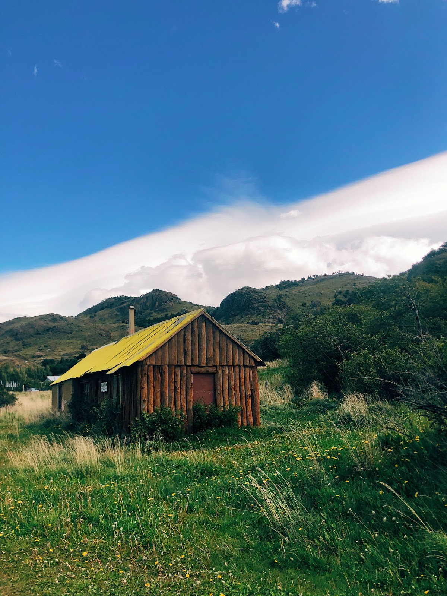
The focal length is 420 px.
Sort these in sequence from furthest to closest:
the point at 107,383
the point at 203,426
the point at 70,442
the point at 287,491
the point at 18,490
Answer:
1. the point at 107,383
2. the point at 203,426
3. the point at 70,442
4. the point at 18,490
5. the point at 287,491

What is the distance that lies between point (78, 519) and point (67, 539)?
0.53 metres

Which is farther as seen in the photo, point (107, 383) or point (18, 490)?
point (107, 383)

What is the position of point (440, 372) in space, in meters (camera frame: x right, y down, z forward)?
(3.47, 1.19, 6.68)

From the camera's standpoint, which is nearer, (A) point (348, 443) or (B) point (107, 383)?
(A) point (348, 443)

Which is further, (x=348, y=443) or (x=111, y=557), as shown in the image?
(x=348, y=443)

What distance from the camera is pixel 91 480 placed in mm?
8016

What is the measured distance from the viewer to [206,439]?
13.7m

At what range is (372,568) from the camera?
4.15 metres

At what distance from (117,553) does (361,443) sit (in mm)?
4267

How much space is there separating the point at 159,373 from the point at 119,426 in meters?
2.66

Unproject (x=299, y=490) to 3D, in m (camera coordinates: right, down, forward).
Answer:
(1.13, 2.86, 6.21)

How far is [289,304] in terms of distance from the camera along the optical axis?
3056 inches

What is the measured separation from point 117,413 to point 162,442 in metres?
3.50

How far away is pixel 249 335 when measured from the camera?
56.1m

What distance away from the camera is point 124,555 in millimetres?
5102

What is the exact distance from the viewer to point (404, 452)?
6.15m

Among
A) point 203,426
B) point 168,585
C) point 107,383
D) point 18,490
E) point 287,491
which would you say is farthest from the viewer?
point 107,383

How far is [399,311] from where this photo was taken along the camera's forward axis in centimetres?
2148

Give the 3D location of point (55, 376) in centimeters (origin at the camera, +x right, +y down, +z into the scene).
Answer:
(-2303, 1076, 5722)

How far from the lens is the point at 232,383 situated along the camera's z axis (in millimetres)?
16016

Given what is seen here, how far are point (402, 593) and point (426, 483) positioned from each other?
1.94 metres

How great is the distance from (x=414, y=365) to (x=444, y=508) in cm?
857
